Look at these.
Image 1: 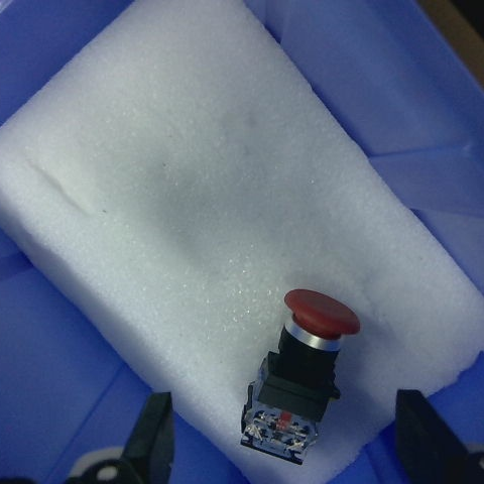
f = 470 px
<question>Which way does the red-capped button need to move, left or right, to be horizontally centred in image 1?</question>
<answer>left</answer>
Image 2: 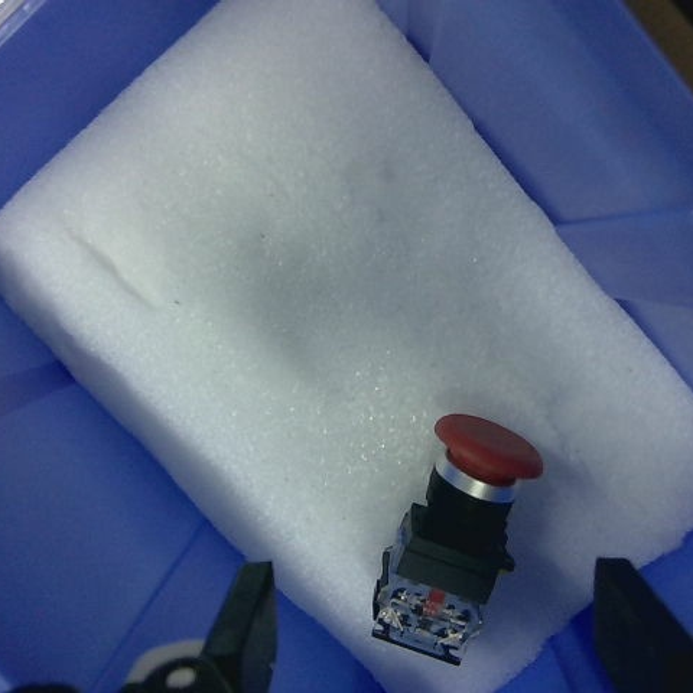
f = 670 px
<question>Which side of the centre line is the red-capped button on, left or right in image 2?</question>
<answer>right</answer>
